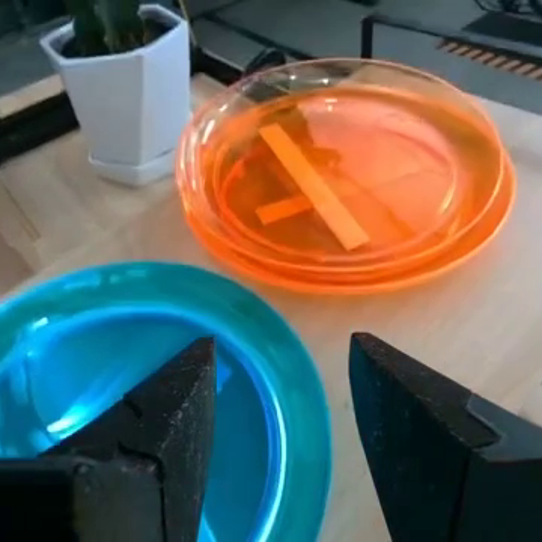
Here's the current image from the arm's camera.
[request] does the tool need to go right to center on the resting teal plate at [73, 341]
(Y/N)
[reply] N
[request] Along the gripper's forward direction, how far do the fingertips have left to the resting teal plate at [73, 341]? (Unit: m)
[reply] 0.080 m
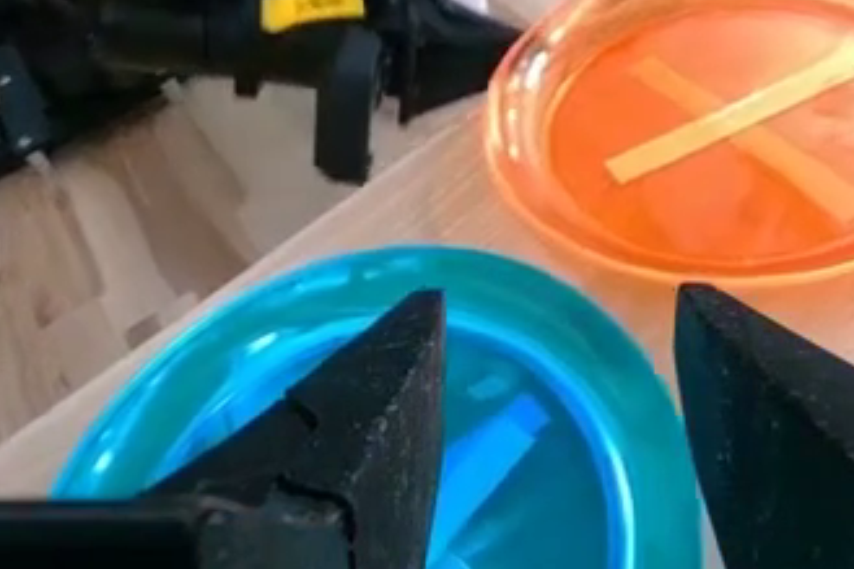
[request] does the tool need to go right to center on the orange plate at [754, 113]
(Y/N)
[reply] Y
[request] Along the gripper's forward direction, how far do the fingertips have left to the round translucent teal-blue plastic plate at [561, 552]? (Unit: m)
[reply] 0.037 m
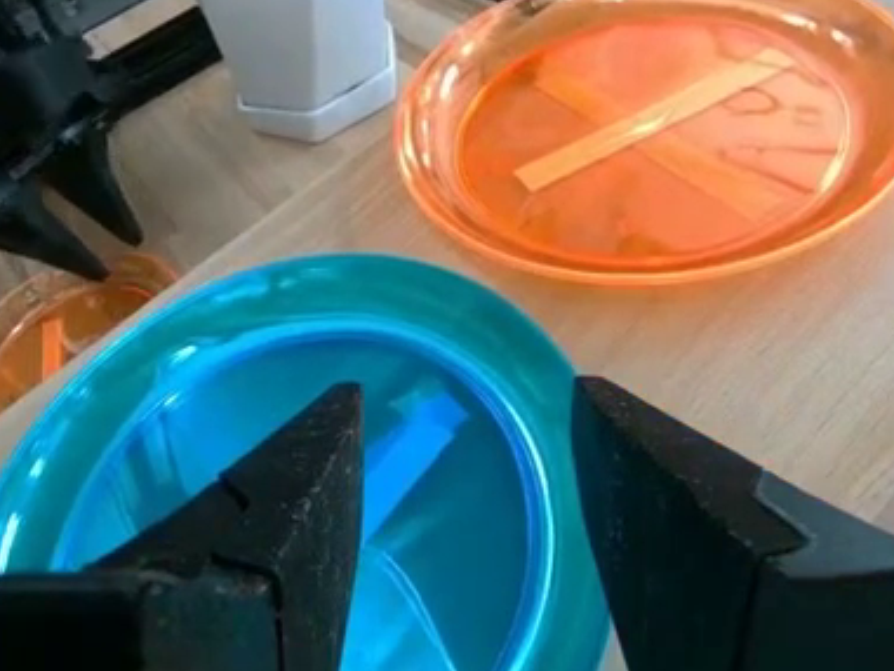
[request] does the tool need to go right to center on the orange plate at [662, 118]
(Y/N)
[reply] Y
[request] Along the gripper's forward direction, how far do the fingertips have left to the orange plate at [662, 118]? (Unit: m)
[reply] 0.152 m
